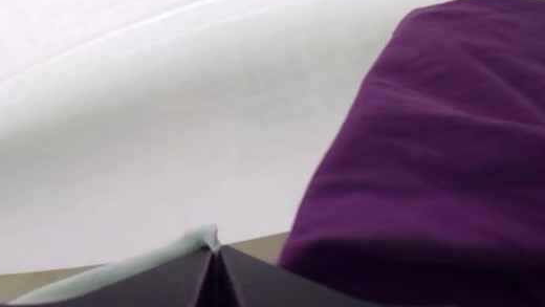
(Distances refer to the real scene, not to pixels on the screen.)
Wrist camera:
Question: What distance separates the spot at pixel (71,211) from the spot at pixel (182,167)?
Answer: 15.5 centimeters

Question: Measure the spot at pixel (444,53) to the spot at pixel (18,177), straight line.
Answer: 42.5 centimeters

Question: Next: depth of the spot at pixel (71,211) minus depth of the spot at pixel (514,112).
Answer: 26.7 centimeters

